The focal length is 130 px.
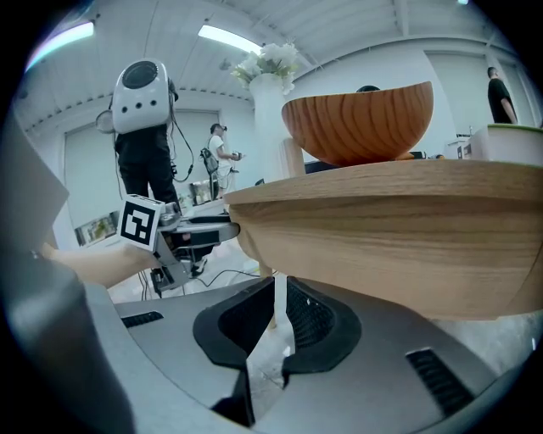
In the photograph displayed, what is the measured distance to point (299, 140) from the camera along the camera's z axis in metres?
0.170

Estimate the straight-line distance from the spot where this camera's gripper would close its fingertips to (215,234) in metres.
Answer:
0.124

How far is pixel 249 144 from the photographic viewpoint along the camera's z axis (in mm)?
2855

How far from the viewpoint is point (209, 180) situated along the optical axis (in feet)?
7.935

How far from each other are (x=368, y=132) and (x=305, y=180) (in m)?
0.100

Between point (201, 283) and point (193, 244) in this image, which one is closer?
point (193, 244)

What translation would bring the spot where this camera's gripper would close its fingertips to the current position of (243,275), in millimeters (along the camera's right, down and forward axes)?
(-188, 294, 593)

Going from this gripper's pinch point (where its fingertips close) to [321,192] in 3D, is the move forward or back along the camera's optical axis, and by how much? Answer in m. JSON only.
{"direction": "back", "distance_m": 0.034}

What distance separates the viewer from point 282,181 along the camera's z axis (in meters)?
0.090

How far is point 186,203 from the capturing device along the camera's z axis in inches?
85.68

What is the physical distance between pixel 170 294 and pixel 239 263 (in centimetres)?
48.7

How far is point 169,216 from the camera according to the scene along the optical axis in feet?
0.540

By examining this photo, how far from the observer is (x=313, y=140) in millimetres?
144

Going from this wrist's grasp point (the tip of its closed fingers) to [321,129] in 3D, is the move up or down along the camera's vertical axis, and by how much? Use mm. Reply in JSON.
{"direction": "up", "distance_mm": 149}

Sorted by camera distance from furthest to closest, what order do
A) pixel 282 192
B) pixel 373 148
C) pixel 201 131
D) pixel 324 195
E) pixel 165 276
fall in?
1. pixel 201 131
2. pixel 165 276
3. pixel 373 148
4. pixel 282 192
5. pixel 324 195

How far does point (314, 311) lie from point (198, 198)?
9.140ft

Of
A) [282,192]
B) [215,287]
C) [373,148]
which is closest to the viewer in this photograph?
[282,192]

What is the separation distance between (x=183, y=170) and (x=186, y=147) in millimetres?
478

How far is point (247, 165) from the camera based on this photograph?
2.853 meters

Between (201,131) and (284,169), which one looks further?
(201,131)

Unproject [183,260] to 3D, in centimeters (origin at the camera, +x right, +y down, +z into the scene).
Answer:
(-14.6, 7.0, 16.9)

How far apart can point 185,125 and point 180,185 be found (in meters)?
1.289

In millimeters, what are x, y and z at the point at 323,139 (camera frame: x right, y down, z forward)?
(55, -90, 133)

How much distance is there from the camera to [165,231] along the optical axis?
14.3 centimetres

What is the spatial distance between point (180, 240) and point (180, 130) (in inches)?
121.57

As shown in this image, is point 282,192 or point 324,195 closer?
point 324,195

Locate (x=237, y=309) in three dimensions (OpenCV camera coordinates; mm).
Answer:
(-23, 54, 63)
